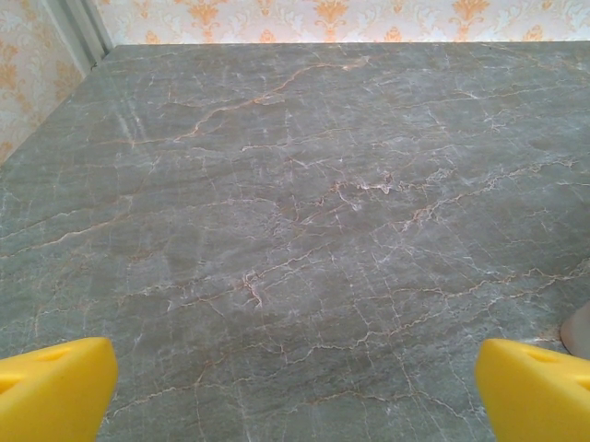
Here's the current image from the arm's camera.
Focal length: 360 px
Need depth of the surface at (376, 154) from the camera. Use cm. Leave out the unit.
26.2

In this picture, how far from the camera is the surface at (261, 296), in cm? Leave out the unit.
19.4

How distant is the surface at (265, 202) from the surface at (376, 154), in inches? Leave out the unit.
3.5

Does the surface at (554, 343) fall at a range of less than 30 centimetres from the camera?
yes

